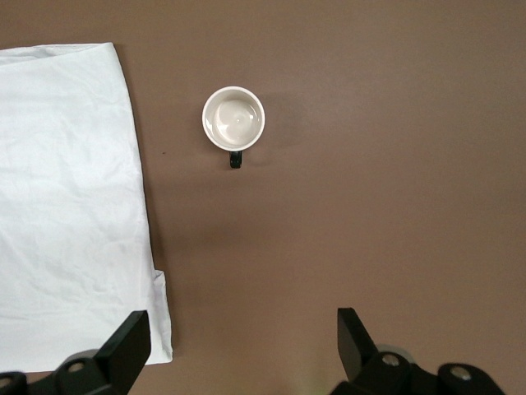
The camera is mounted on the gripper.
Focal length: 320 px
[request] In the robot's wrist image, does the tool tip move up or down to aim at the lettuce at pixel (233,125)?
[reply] Not in view.
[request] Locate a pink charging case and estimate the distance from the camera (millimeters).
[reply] Not visible.
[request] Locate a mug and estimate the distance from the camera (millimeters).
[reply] (233,119), 550 mm
